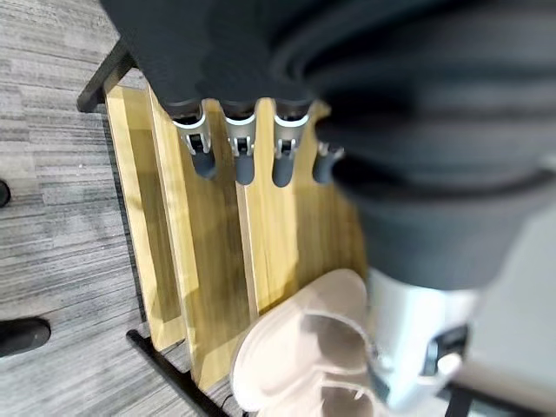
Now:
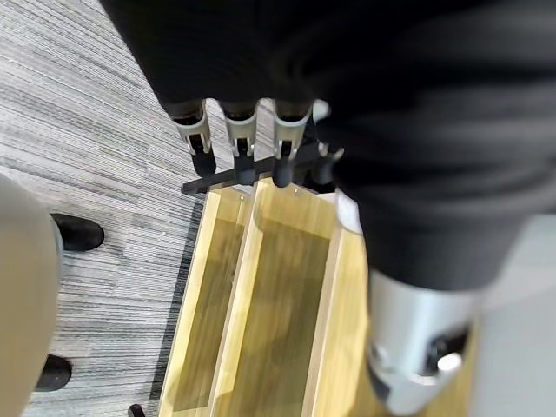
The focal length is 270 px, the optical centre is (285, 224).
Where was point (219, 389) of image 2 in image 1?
[184, 290]
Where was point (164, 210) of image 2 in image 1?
[68, 139]
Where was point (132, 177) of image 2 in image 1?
[7, 108]
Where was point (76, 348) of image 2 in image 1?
[42, 305]
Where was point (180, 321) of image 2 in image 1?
[136, 249]
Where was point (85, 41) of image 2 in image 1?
out of view
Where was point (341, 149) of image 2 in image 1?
on the gripper
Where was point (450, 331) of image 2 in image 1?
on the gripper
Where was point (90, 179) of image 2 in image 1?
out of view
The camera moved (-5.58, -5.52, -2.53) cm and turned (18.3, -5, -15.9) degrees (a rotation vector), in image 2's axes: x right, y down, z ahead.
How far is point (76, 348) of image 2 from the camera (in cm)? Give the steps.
In image 1: (42, 305)
Lens distortion: small
Without the rotation = (42, 305) rotated by (-18.3, 5, 15.9) degrees = (33, 325)
Shift in x = 33 - 76 = -43 px
Pixels from centre = 33 - 285 = -252 px
Depth = (focal length * move right - pixels from centre * move ahead) / shift = (270 * (-5.58) - (-252) * (-2.53)) / (-43) = (-1506.6 - 637.56) / (-43) = -2144.16 / (-43) = 49.9 cm
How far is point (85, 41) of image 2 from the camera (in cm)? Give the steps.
In image 1: out of view, so can't triangulate
Depth: about 50.9 cm
